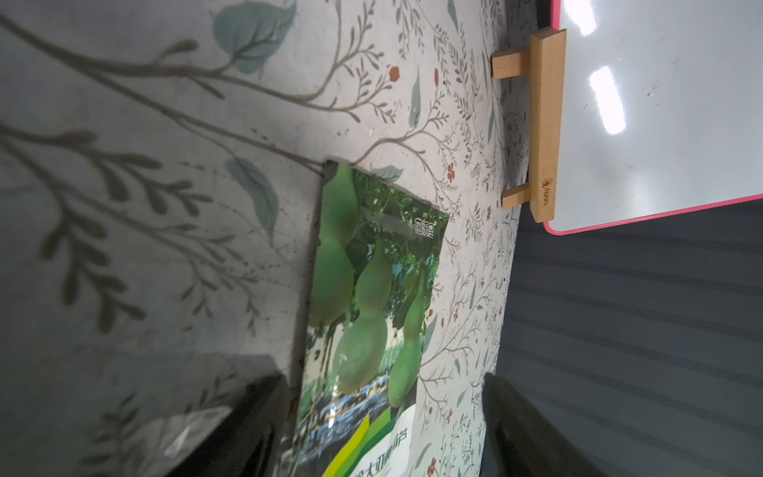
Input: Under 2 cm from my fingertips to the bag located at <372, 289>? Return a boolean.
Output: False
